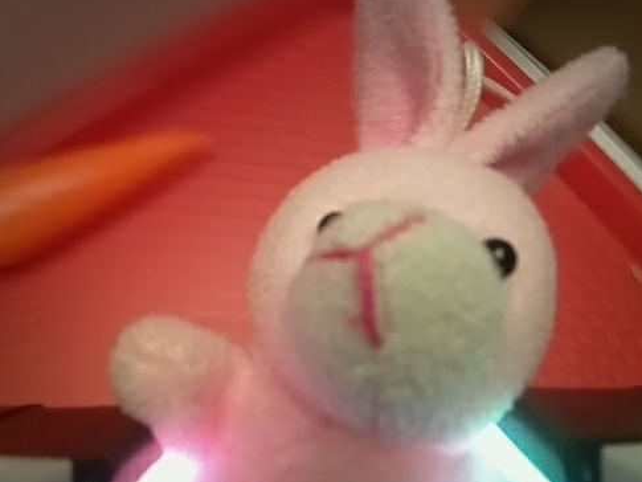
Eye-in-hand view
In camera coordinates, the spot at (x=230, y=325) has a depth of 161 mm.
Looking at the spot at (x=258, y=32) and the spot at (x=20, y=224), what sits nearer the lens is the spot at (x=20, y=224).
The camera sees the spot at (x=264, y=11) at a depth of 207 mm.
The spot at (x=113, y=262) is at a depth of 161 mm.
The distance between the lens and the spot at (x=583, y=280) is 192 mm.
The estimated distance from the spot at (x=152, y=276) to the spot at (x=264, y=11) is 133 mm.
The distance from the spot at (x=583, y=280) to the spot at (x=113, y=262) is 198 mm.
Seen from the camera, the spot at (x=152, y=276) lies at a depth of 161 mm.
